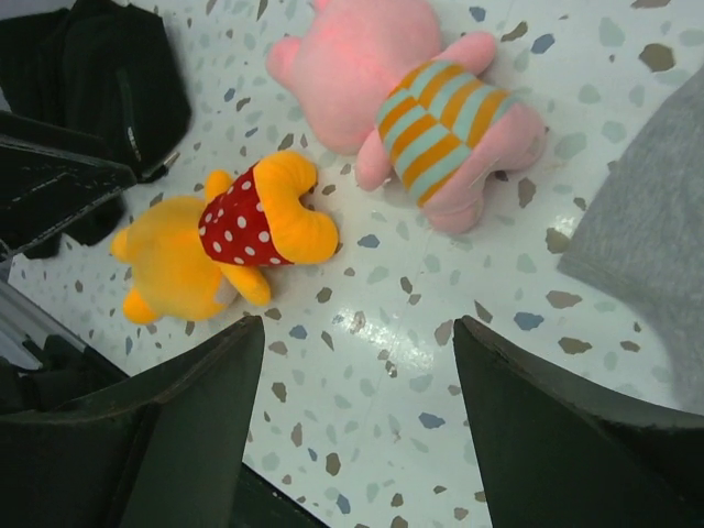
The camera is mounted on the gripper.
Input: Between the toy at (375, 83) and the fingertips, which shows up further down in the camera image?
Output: the fingertips
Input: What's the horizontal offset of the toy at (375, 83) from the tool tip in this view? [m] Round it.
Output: 0.01 metres right
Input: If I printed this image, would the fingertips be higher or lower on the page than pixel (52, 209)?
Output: lower
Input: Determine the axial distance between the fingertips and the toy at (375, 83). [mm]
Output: 181 millimetres
